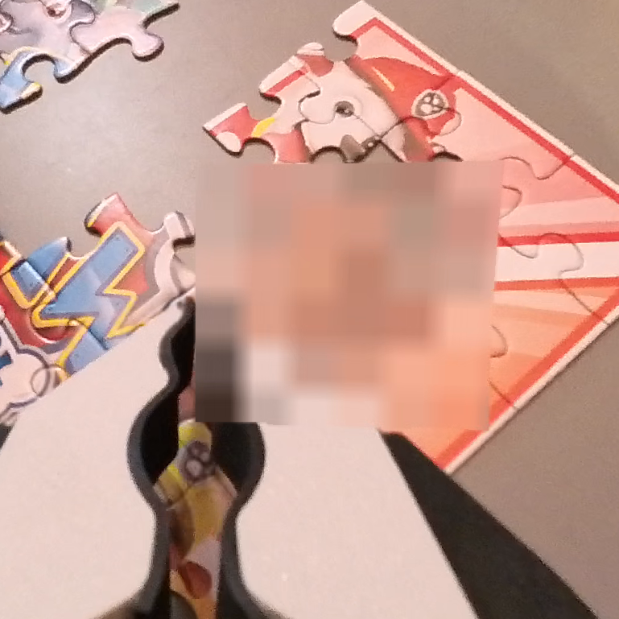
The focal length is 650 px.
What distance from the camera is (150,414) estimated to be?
0.095 m

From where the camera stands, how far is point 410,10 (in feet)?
0.713

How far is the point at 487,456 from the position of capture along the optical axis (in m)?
0.161

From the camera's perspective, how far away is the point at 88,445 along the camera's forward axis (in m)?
0.086

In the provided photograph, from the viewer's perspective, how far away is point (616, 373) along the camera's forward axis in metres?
0.172

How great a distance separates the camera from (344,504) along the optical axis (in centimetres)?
8.2

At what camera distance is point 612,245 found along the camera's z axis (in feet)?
0.613
